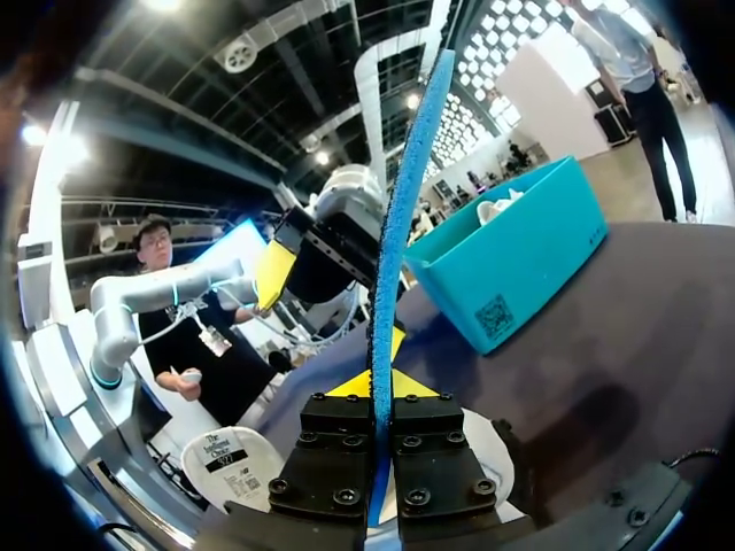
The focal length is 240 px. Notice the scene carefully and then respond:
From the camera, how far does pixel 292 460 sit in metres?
0.054

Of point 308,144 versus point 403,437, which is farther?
point 308,144

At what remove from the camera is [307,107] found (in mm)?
4652

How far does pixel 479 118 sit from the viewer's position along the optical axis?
19.142 feet

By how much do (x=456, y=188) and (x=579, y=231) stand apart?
7.698 meters

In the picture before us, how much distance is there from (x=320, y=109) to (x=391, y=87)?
7.221ft

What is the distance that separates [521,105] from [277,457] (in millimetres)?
6500

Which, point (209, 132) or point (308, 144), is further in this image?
point (308, 144)

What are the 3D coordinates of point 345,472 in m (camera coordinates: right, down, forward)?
(-0.011, 0.053, 0.052)

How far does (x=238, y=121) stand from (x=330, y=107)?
2.478 meters

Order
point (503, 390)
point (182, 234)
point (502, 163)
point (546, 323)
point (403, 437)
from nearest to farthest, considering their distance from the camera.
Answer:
point (403, 437) → point (503, 390) → point (546, 323) → point (182, 234) → point (502, 163)

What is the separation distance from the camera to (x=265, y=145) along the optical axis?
5.044 m

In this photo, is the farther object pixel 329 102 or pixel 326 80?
pixel 329 102

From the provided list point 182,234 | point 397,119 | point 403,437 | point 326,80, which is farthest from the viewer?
point 397,119

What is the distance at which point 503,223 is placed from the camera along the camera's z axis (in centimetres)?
25.2

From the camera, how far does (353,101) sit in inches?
205.39

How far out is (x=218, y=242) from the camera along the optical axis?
1665mm

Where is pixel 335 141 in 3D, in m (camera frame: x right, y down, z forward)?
(-1.500, -4.414, 6.577)

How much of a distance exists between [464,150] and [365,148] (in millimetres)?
3243

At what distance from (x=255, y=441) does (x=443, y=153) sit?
8491mm

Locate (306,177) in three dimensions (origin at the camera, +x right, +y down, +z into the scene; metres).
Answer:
(-2.560, -3.462, 7.159)

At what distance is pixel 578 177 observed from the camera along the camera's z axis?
24.4 cm

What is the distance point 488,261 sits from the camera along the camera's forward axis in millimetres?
258
